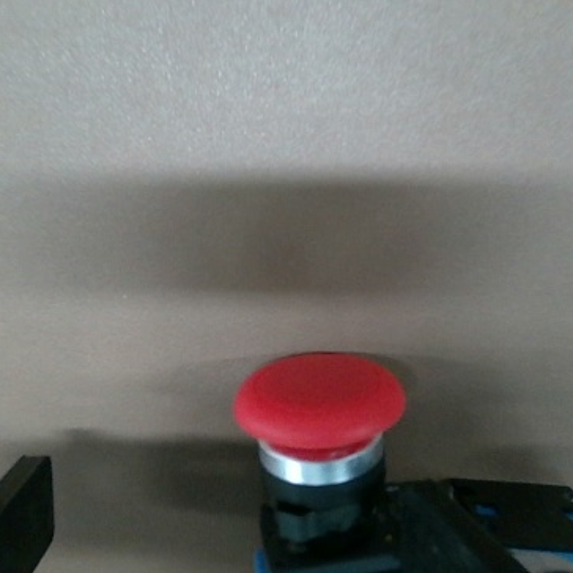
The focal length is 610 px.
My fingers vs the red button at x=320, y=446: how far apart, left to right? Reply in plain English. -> The lateral shift required before the jaws line up with the red button at x=320, y=446 is 0.02 m right.
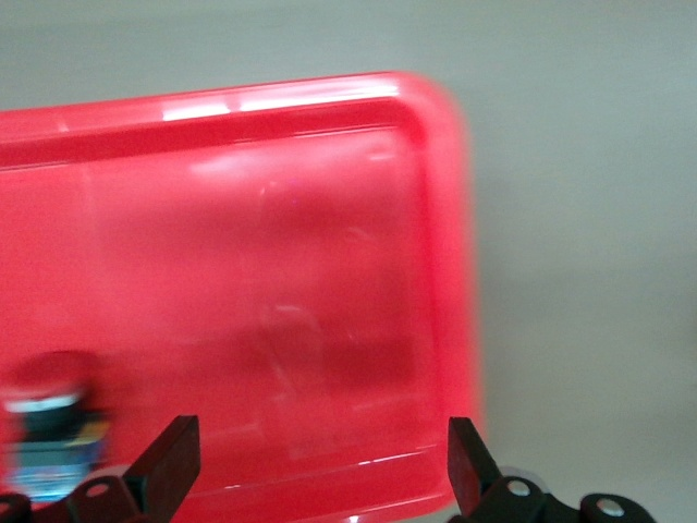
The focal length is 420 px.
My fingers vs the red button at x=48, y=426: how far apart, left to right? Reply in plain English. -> The lateral shift required before the jaws line up with the red button at x=48, y=426 is 0.16 m left.
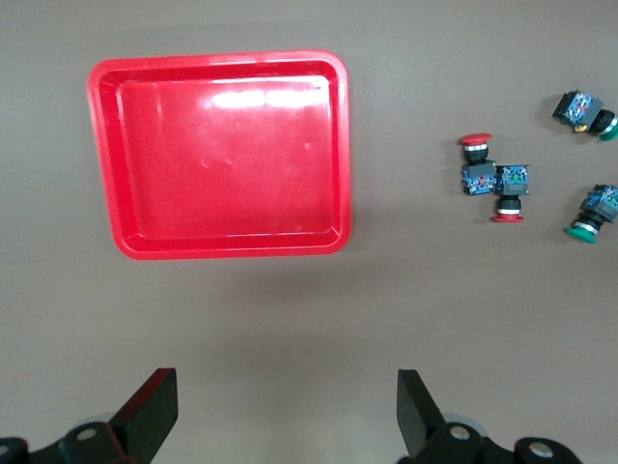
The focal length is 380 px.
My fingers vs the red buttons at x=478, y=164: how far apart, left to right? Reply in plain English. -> The lateral shift required before the jaws line up with the red buttons at x=478, y=164 is 0.23 m right.
